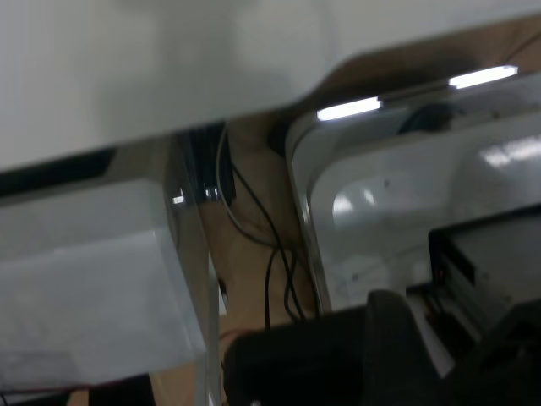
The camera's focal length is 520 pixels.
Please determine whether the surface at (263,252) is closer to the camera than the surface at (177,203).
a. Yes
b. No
b. No
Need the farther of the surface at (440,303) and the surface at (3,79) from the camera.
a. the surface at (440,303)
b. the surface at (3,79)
a. the surface at (440,303)
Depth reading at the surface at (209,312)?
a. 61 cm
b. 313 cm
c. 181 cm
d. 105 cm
d. 105 cm
